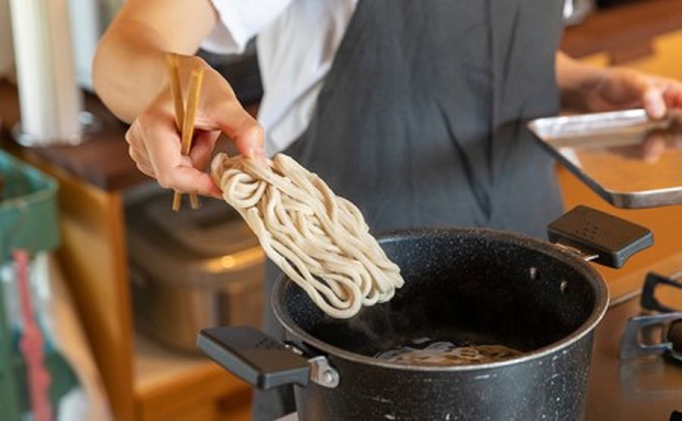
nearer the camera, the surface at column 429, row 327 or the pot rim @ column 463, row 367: The pot rim @ column 463, row 367.
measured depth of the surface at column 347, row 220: 1.3 m.
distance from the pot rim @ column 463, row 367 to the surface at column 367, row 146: 0.6 m.
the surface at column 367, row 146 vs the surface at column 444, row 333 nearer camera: The surface at column 444, row 333.
